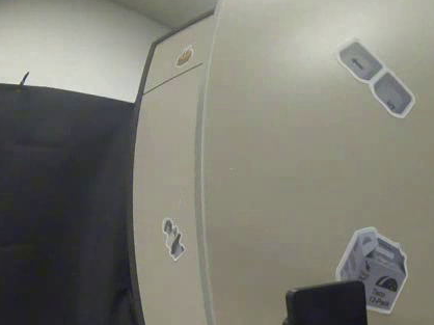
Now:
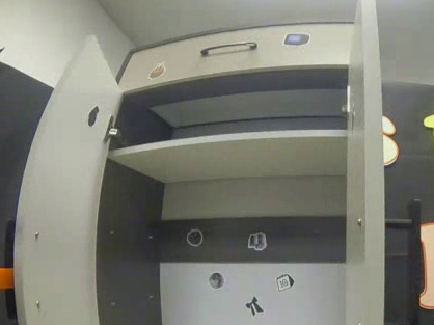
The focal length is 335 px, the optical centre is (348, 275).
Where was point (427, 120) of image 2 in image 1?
out of view
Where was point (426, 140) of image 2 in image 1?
out of view
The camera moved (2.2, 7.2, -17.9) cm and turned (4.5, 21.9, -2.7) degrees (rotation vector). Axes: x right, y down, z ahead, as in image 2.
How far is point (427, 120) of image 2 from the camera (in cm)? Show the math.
Match in image 1: out of view, so can't triangulate
Estimated depth ≈ 110.1 cm
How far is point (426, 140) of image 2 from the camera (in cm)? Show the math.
Match in image 1: out of view, so can't triangulate
Estimated depth ≈ 109.7 cm
